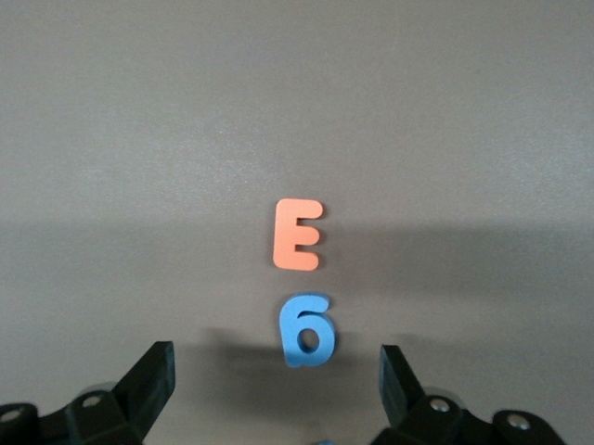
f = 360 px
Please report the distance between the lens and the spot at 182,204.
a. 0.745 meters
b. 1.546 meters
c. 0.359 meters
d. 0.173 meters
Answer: d
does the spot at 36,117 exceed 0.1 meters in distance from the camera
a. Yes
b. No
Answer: a
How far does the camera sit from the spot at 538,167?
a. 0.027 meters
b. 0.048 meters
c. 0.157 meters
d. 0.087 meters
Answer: c
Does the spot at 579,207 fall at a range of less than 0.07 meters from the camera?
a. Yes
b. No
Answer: b
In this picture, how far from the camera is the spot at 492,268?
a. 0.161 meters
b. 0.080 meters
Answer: a
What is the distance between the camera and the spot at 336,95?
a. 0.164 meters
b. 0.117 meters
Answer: a
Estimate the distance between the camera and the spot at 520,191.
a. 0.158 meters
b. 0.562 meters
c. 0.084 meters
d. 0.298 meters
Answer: a
